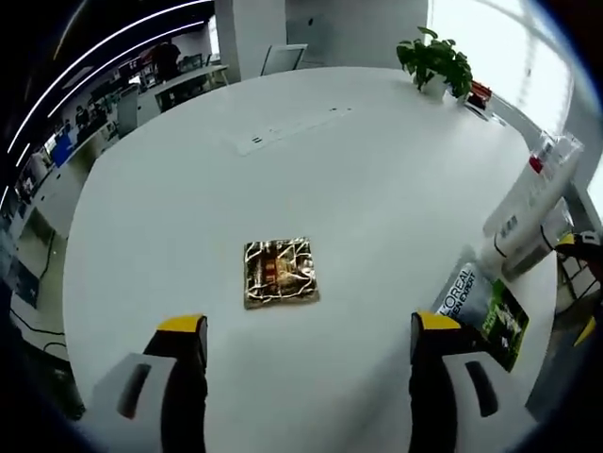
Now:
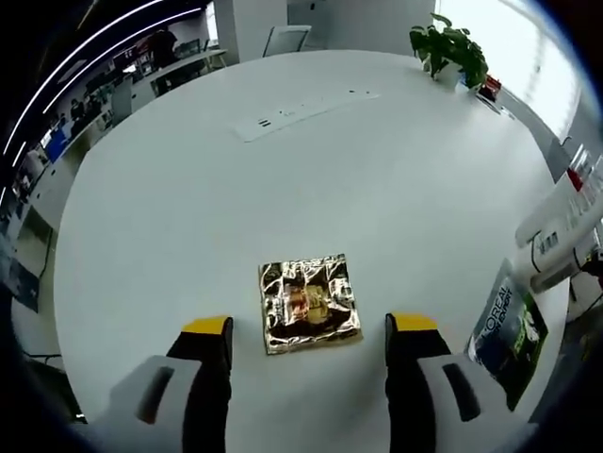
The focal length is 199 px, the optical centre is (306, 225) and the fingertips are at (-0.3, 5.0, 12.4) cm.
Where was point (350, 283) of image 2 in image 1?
[311, 257]
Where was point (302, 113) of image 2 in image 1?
[293, 129]
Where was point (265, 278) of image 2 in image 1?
[249, 252]
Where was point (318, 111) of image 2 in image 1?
[309, 127]
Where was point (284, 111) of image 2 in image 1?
[274, 129]
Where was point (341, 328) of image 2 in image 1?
[303, 290]
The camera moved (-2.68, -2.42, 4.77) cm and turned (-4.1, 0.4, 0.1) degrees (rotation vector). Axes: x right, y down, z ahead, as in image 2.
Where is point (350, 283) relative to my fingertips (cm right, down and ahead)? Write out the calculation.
In image 1: (311, 257)
Lens distortion: small
With the camera's turn undone = (311, 257) rotated by (4.1, -0.4, -0.1) degrees = (310, 243)
Shift in x = 310 − 350 = -40 px
Pixels from centre = 310 − 306 = 4 px
Depth = (focal length × move right − pixels from centre × move ahead) / shift = (199 × (-2.68) − 4 × 4.77) / (-40) = (-533.32 − 19.08) / (-40) = -552.4 / (-40) = 13.8 cm
Right of the camera ≈ 3.2 cm
Down from the camera ≈ 4.2 cm
Offset = (right, down, depth) − fingertips = (3.2, 4.2, 13.8) − (-0.3, 5.0, 12.4) = (3.5, -0.8, 1.4) cm
Between the fingers? maybe
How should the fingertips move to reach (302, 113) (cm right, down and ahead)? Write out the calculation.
In image 1: (293, 129)
Lens distortion: too large to triangulate
Depth ≈ 26.2 cm
Right of the camera ≈ -0.5 cm
Down from the camera ≈ -16.5 cm
Offset = (right, down, depth) − fingertips = (-0.5, -16.5, 26.2) − (-0.3, 5.0, 12.4) = (-0.2, -21.5, 13.8) cm
Between the fingers? no
